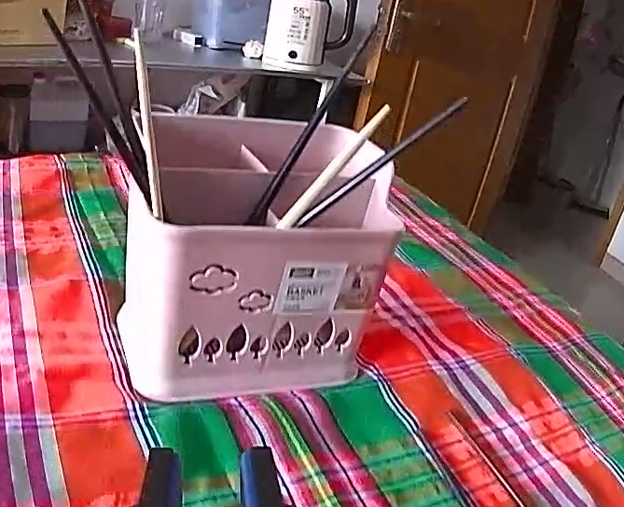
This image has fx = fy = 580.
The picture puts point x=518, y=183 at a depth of 342.3 cm.
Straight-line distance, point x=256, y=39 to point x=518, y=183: 240.8 cm.
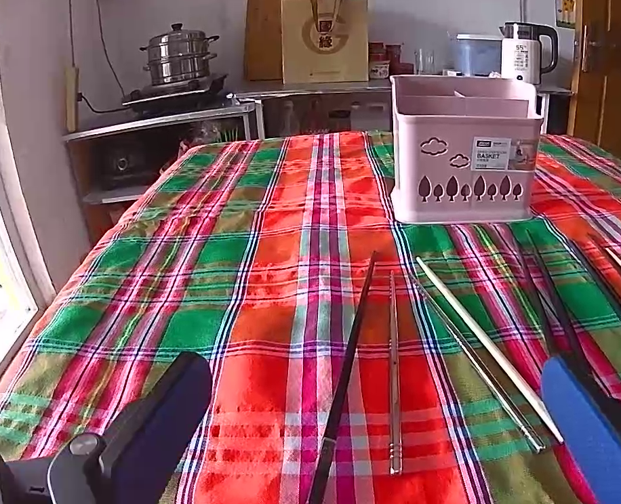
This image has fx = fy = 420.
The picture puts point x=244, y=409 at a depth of 21.9 cm.
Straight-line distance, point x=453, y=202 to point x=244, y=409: 29.0 cm.
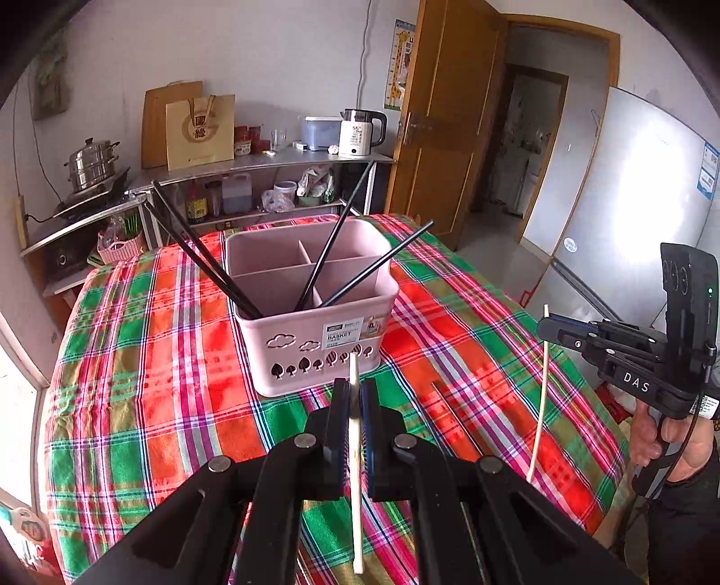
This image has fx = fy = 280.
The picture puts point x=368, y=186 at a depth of 126.0 cm.
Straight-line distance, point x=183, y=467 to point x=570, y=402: 48.9 cm.
